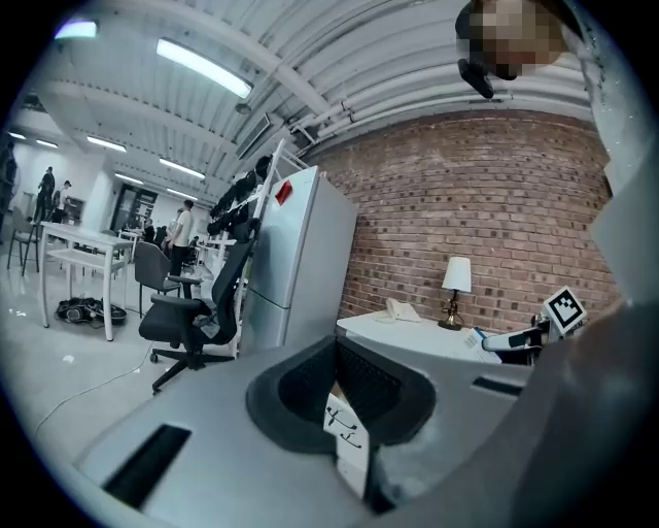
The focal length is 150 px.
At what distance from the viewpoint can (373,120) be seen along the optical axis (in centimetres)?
120.0

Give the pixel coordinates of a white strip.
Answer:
(348, 438)

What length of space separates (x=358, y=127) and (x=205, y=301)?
7.373 ft

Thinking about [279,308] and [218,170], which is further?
[218,170]

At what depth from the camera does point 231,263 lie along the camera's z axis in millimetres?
900

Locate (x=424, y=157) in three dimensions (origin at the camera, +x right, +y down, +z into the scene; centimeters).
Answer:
(75.6, -84.5, 100.9)

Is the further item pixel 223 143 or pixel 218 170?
pixel 218 170

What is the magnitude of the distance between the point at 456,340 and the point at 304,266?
819 millimetres

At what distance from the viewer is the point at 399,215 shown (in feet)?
3.577

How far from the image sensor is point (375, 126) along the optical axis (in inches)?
53.74

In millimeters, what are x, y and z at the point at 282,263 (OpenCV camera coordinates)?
(-273, 12, 842)

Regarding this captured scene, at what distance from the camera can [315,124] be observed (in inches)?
55.58

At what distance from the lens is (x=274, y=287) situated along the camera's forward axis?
2.798 feet

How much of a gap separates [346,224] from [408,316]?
29.47 inches

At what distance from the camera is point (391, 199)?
1146mm

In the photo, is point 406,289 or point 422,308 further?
point 406,289

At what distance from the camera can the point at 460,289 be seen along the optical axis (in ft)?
2.114

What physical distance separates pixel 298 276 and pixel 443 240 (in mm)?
927
